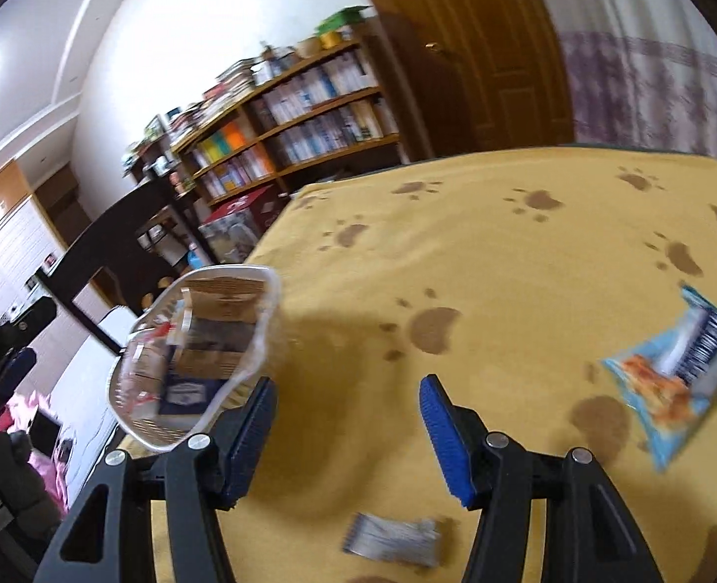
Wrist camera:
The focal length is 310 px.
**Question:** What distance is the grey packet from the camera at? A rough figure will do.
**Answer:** 113 mm

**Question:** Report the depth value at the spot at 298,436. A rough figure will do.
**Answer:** 190 mm

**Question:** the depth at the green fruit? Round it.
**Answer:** Not found

